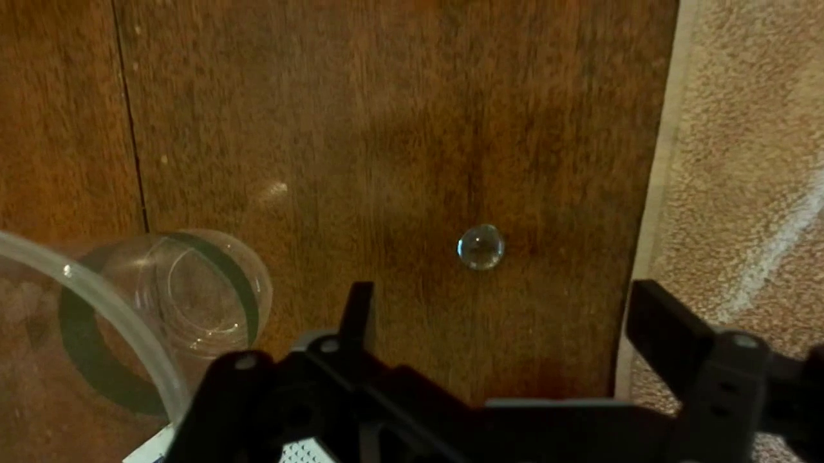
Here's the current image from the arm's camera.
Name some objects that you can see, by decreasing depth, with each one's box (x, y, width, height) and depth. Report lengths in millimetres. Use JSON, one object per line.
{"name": "beige towel", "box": [616, 0, 208, 412], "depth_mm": 188}
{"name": "clear plastic cup", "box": [0, 230, 271, 232], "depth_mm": 180}

